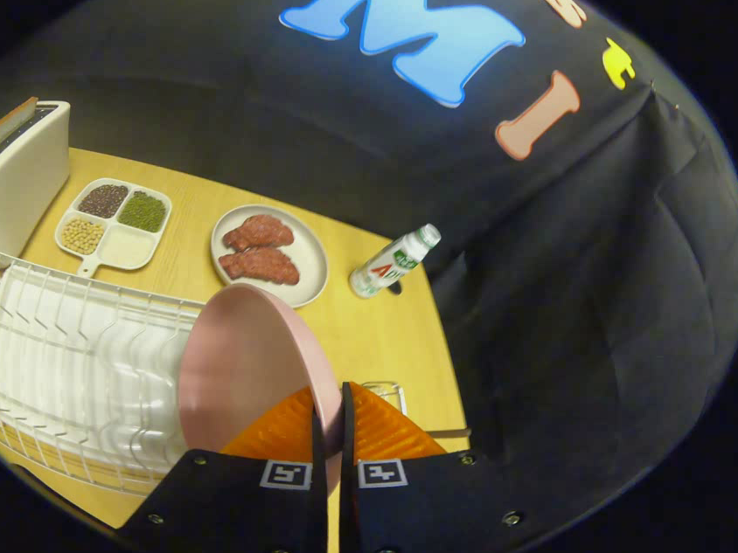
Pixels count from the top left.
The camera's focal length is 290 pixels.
Can you measure the spot at (x=139, y=447) to the spot at (x=328, y=311)? Give it in cm. A rough figure will do. Answer in JSON.
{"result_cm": 38}

Can you measure the spot at (x=208, y=297) to the spot at (x=134, y=278)? Give it in cm. A rough figure will do. Answer in JSON.
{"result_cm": 11}

Can you measure the spot at (x=399, y=259) to the spot at (x=499, y=334)? Give it in cm. A rough figure will do. Answer in JSON.
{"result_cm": 56}

